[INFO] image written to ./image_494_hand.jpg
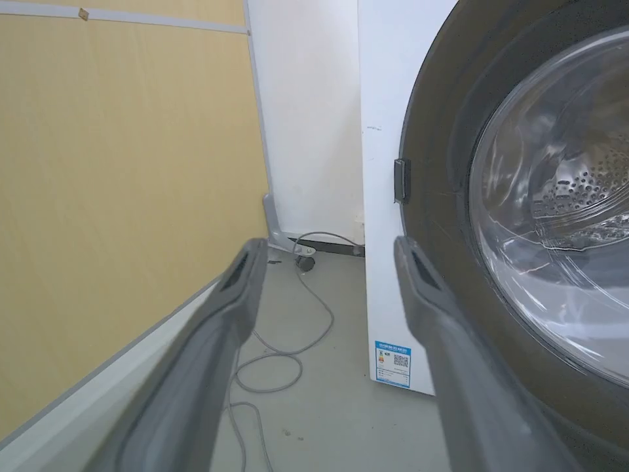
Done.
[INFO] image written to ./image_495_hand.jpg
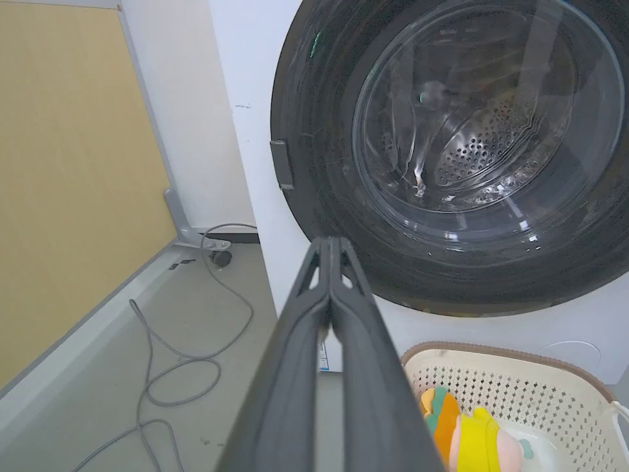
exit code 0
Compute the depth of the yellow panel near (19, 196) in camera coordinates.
0.684 meters.
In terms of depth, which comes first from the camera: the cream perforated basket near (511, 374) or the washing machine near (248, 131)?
The washing machine.
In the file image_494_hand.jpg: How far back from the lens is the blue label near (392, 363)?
0.626 meters.
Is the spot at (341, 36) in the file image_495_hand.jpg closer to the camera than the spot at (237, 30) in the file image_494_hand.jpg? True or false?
True.
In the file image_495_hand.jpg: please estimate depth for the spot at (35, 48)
0.679 meters.
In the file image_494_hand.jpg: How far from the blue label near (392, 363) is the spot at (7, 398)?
0.712 meters.
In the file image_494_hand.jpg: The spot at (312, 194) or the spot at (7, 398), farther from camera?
The spot at (312, 194).
